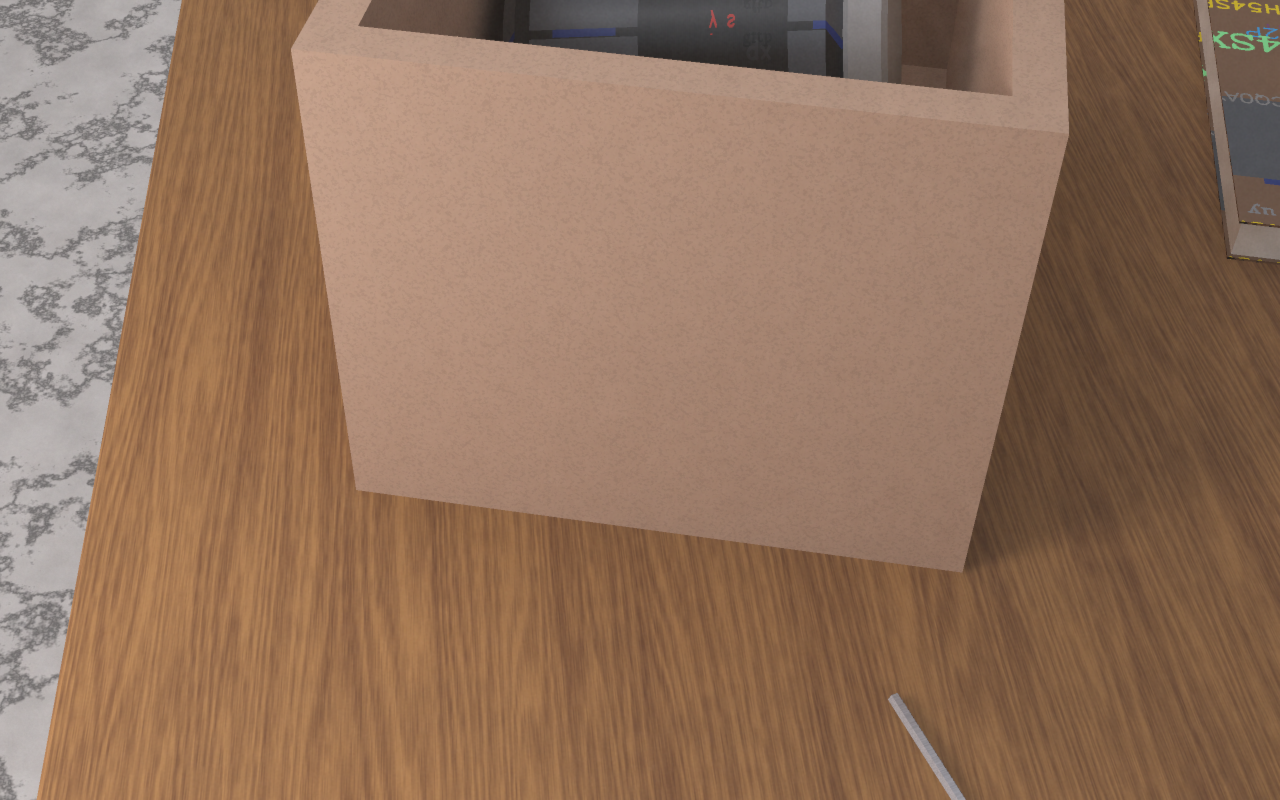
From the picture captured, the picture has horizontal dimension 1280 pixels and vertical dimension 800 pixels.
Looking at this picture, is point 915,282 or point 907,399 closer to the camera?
point 915,282

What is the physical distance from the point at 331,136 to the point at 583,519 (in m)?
0.158

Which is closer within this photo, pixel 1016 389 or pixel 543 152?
pixel 543 152

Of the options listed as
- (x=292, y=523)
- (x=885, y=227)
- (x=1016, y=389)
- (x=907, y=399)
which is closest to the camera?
(x=885, y=227)

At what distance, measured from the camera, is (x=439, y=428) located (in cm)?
52.4

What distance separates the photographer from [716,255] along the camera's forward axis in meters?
0.457

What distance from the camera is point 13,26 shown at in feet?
6.147

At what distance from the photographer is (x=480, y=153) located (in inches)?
17.54

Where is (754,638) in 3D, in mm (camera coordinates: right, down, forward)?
(35, 73, 510)

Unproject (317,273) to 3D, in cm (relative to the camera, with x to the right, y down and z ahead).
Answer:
(-12.2, -4.8, 62.9)

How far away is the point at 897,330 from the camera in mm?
465

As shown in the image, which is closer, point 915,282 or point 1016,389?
point 915,282

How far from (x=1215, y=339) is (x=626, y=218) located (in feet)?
0.887

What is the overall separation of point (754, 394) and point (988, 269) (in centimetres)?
8.2

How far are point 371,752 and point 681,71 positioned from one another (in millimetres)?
212

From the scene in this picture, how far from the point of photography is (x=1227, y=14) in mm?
740

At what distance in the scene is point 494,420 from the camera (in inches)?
20.35

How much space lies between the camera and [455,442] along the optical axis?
52.7 centimetres

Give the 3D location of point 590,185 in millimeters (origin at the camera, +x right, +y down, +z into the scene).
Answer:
(-13, -58, 447)

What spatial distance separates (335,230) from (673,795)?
0.614 feet

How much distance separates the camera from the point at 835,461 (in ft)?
1.657

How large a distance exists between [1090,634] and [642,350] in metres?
0.166

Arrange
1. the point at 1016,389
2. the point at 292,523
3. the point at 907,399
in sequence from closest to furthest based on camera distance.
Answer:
the point at 907,399 < the point at 292,523 < the point at 1016,389
